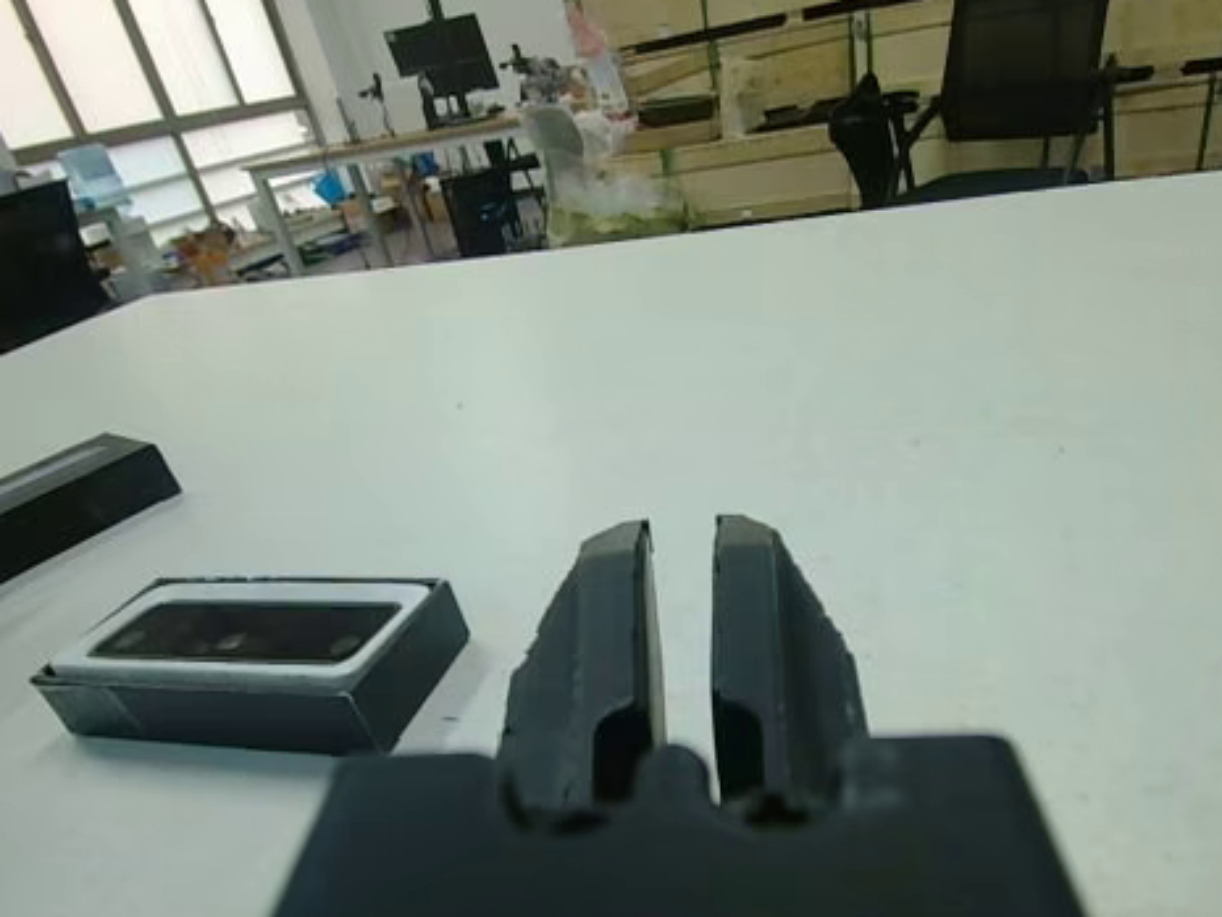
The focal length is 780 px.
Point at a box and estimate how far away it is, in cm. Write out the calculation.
Pixel: (248, 663)
Opposite edges: (43, 666), (450, 666)
Size in pixels = 450 − 43 = 407 px
True size ≈ 11.2 cm
Depth = focal length × true size / size in pixels = 780 × 11.2 / 407 = 21.5 cm
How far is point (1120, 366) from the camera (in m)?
0.33
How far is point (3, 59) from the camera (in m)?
3.27
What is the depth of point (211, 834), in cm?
18.2
